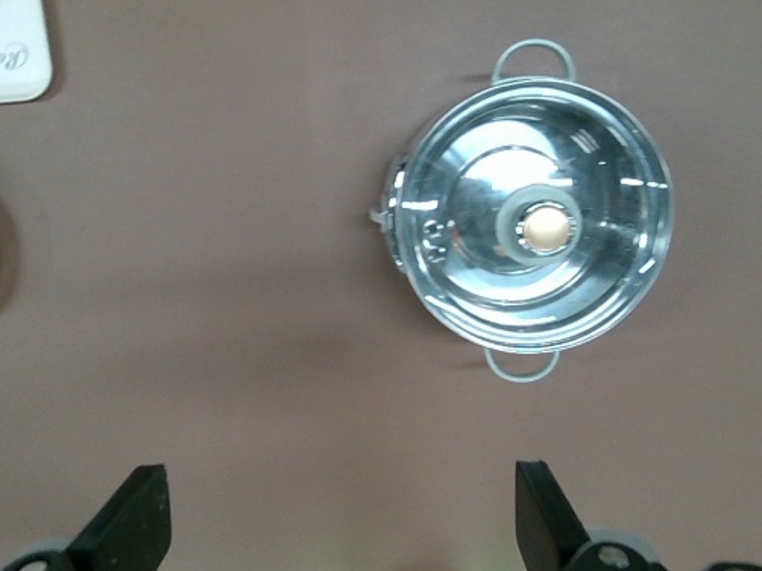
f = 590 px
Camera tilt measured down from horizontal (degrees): 78 deg
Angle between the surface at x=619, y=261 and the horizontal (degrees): 56 deg
